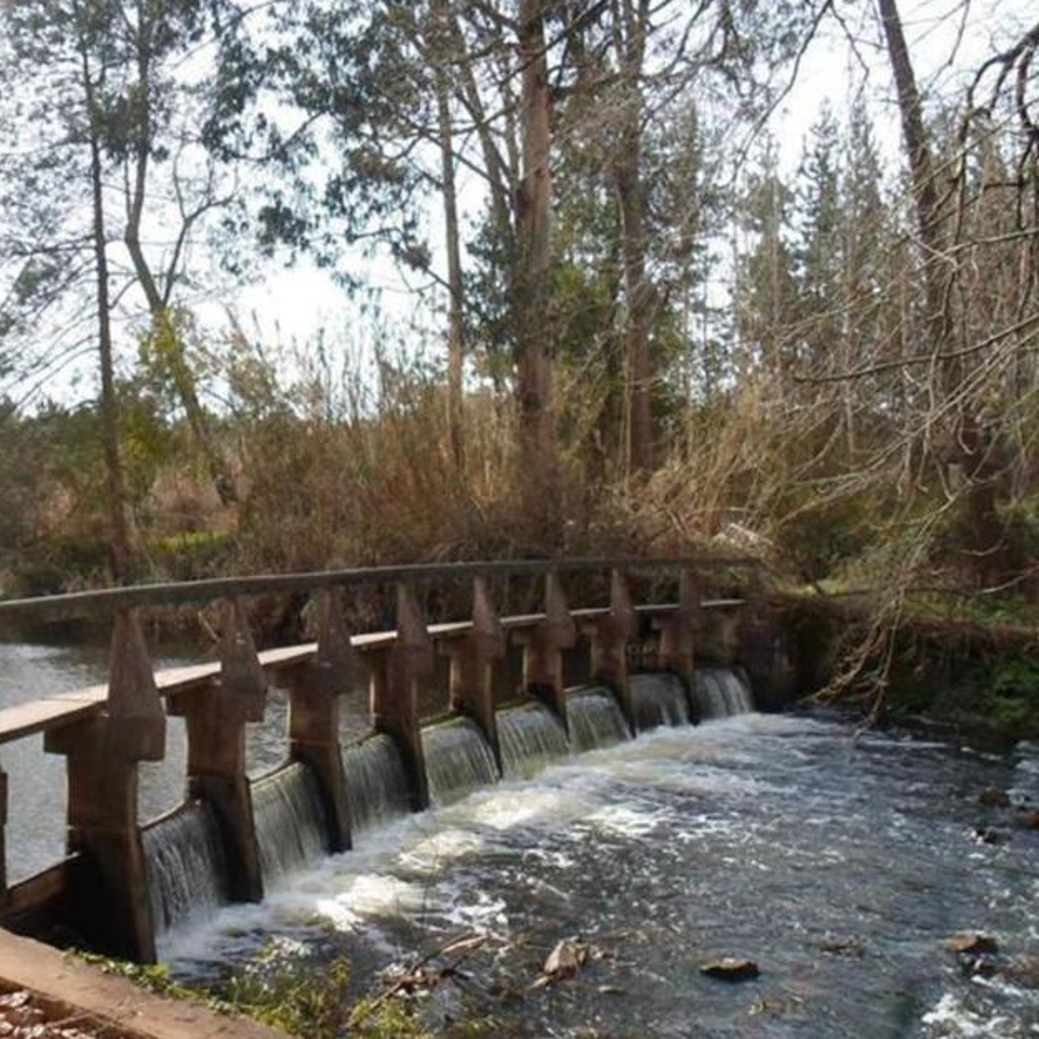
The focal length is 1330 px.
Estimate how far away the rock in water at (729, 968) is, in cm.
702.0
